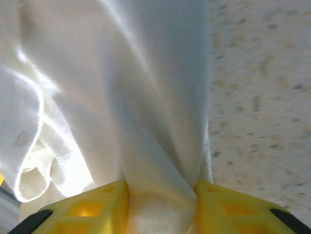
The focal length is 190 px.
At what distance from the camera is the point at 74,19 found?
0.315 ft

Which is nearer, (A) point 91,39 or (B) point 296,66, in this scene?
(B) point 296,66

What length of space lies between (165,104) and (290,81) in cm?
4.8

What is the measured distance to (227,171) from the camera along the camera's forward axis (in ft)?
0.300

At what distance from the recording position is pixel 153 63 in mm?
84

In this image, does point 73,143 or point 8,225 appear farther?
point 8,225

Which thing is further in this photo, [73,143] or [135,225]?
[73,143]

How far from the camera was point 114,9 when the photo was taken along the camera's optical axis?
3.27 inches

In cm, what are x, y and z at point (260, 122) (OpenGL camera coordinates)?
(4.2, -0.1, -7.7)

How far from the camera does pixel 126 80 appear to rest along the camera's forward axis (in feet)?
0.298

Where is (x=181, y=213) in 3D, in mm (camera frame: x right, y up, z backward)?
(11, -41, -83)

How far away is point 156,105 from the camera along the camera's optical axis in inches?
3.46

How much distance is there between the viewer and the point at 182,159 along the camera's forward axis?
0.290 ft

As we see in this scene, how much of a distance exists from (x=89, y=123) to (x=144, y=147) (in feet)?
0.147

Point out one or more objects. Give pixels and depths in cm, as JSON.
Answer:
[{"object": "t-shirt", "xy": [145, 97], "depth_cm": 8.9}]

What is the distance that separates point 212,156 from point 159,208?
0.035 metres

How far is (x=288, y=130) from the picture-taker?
7.4 cm

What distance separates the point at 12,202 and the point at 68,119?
191mm
